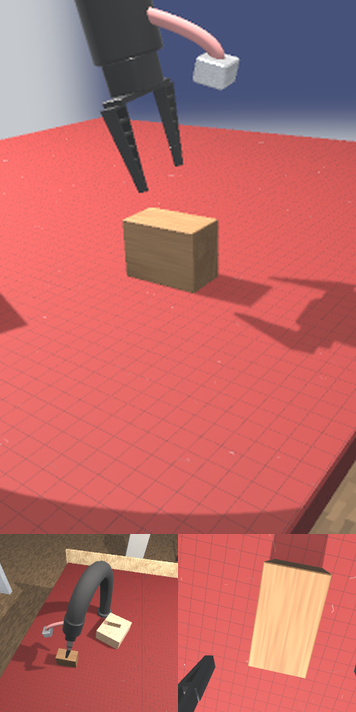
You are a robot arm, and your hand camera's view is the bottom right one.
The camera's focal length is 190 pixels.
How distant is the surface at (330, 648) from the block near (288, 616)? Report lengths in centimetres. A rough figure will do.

11 cm

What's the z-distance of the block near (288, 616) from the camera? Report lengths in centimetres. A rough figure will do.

16 cm

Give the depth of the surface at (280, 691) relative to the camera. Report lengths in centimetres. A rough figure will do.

27 cm

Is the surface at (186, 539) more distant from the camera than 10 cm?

Yes

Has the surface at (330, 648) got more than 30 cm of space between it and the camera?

No

